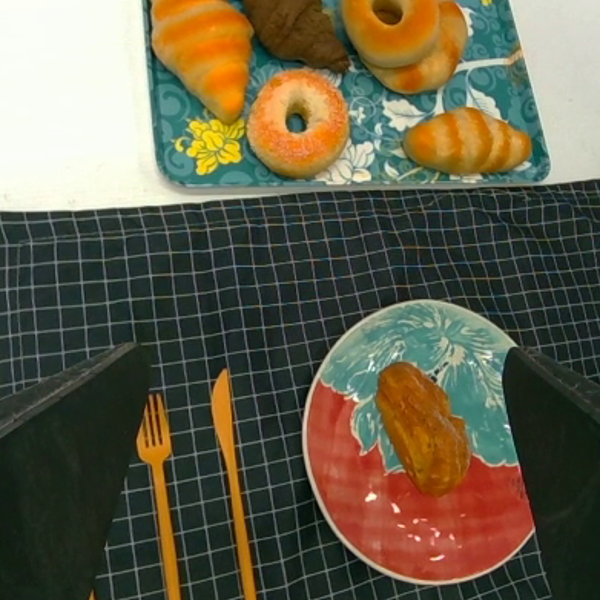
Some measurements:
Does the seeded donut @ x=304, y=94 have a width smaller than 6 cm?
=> no
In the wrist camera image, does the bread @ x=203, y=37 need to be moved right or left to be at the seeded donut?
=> right
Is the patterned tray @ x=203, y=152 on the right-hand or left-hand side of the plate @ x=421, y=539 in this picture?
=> left
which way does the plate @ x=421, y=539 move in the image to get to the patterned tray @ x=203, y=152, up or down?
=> up
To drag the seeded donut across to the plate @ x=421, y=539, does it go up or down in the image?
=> down
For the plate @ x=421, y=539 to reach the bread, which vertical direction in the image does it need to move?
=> up
